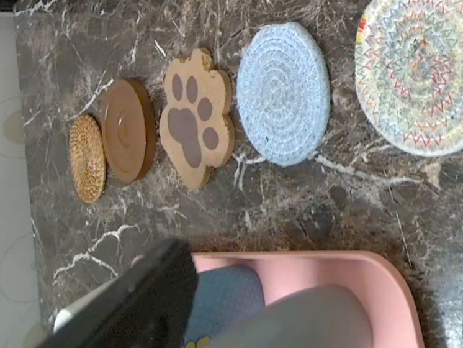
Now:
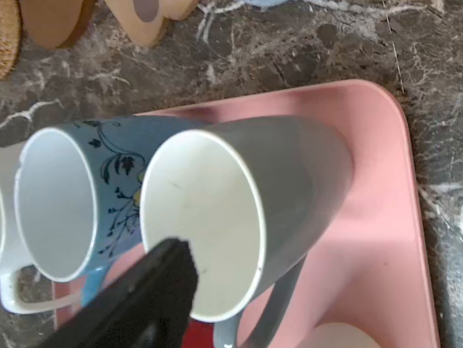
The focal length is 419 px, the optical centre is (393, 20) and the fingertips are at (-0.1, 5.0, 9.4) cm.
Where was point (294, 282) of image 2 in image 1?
out of view
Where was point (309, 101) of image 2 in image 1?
[330, 267]
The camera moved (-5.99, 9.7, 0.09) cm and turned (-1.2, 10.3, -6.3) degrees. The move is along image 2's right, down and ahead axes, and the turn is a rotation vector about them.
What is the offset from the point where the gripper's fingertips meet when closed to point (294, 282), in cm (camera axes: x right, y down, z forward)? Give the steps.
Match in image 1: out of view, so can't triangulate
Depth by eye ≈ 24.3 cm
Right of the camera ≈ -5.7 cm
Down from the camera ≈ 14.2 cm
From the fingertips = (right, down, depth) − fingertips = (-5.7, 14.2, 24.3) − (-0.1, 5.0, 9.4) = (-5.6, 9.2, 14.9) cm
Between the fingers? no
